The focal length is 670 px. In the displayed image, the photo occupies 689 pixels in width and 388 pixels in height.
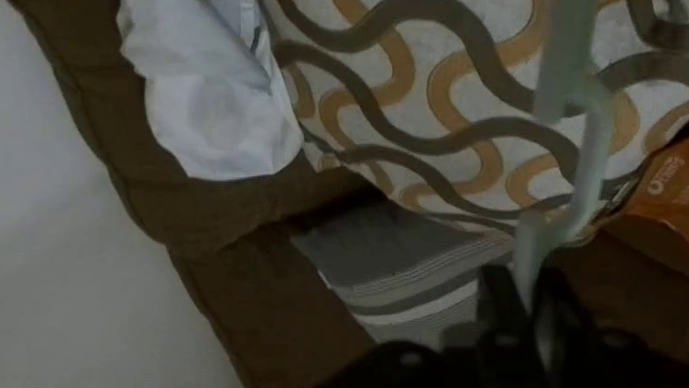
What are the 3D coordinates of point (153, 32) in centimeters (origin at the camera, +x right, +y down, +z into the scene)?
(-16.2, -13.7, 60.1)

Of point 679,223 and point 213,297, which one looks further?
point 213,297

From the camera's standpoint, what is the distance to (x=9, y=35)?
2.855ft

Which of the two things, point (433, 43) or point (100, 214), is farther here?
point (100, 214)

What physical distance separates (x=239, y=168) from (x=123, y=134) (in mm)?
155

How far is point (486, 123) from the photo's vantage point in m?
0.562

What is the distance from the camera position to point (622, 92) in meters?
0.508

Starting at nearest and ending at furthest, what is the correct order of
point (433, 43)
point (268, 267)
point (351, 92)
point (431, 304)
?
point (433, 43)
point (351, 92)
point (431, 304)
point (268, 267)

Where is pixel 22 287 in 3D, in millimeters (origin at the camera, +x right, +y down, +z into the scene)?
(-486, 143, 1054)

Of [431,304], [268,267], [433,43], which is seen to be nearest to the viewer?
[433,43]

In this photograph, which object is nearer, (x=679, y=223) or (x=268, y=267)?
(x=679, y=223)

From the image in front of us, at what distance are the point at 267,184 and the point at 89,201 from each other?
34.7 centimetres

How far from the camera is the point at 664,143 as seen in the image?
55.5cm

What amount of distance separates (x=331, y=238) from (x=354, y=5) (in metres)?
0.417

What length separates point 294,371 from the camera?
3.843 ft

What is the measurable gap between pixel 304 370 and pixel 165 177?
478 millimetres

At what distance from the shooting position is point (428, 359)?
0.117 m

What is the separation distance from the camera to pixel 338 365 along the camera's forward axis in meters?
1.145

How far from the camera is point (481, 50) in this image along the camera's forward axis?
524 millimetres

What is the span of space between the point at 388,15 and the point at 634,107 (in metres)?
0.205

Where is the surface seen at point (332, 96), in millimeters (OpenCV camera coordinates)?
(-10, -87, 617)

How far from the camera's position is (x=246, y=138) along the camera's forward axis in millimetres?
694

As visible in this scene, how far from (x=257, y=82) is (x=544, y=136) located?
269 millimetres
